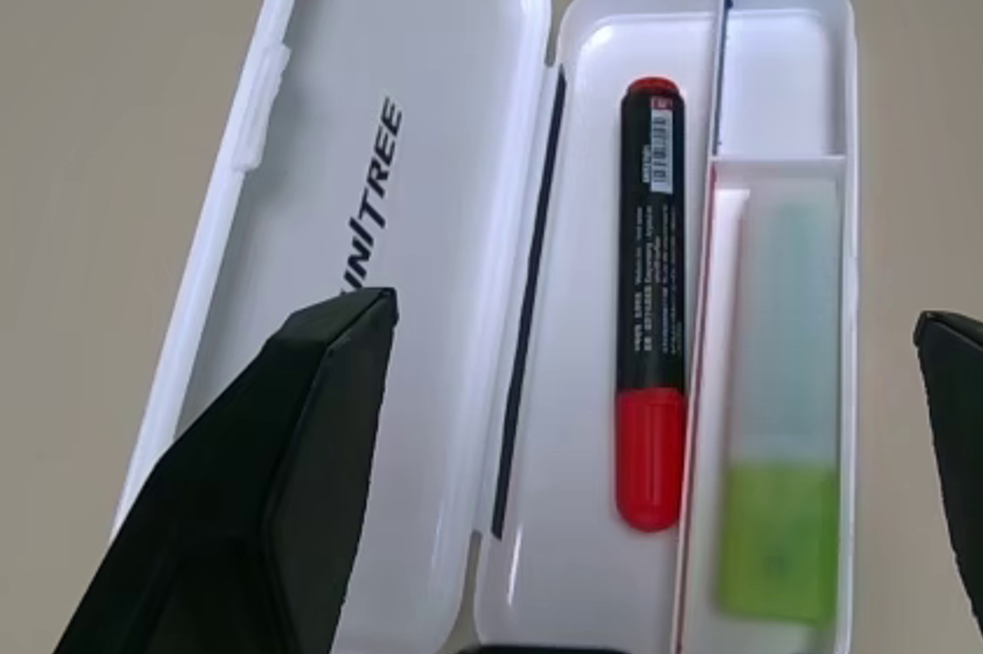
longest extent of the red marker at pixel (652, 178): 12 centimeters
